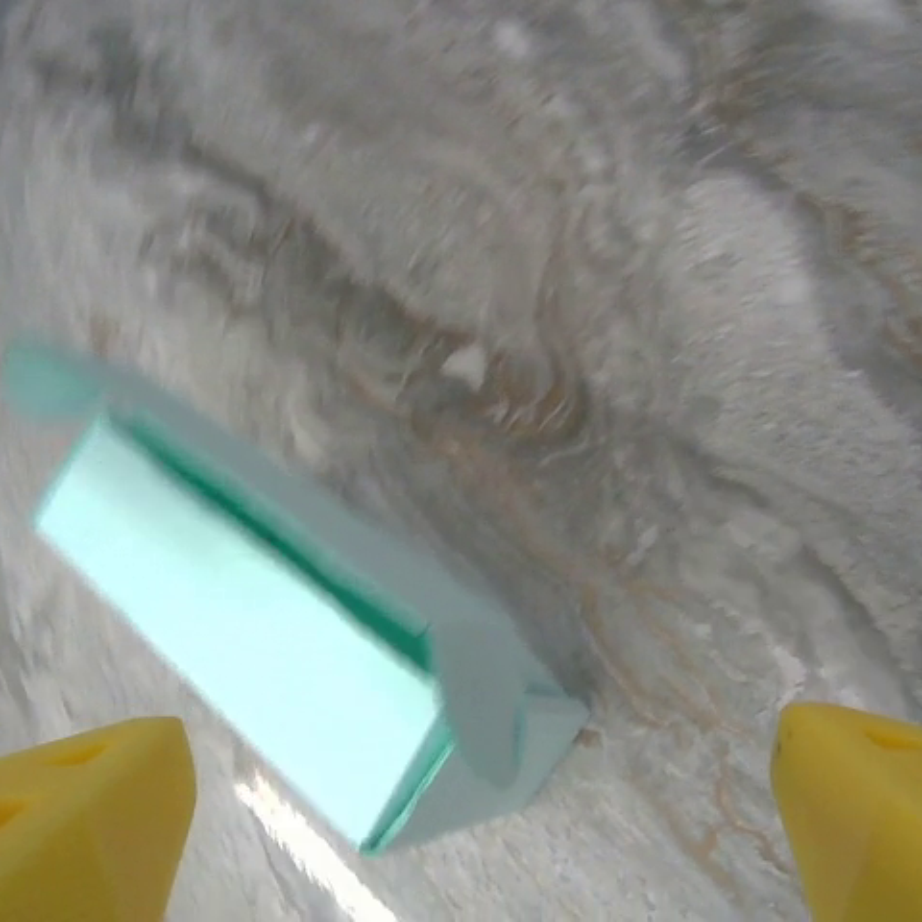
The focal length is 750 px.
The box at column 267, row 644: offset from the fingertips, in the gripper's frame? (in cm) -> left: 5.0, then down: 4.5, then forward: 7.6
